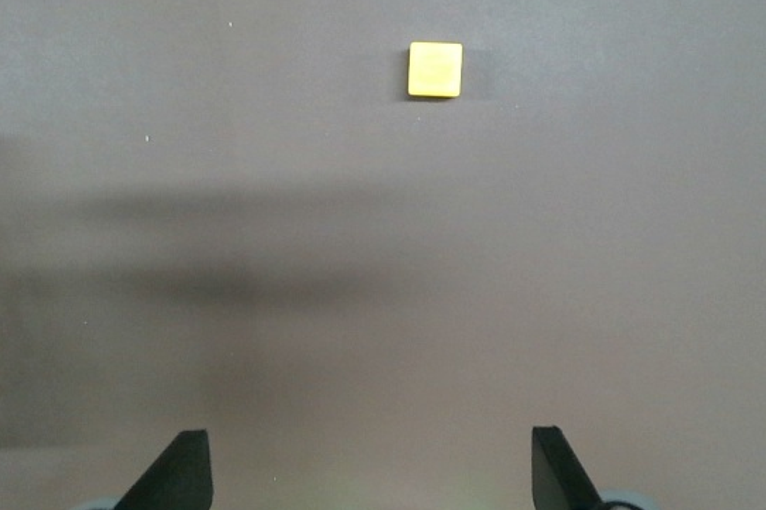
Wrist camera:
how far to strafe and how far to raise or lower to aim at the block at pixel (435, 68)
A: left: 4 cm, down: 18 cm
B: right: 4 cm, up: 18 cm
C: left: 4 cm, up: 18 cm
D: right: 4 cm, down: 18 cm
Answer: B
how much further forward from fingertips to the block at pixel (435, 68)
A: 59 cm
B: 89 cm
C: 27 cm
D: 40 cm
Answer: D
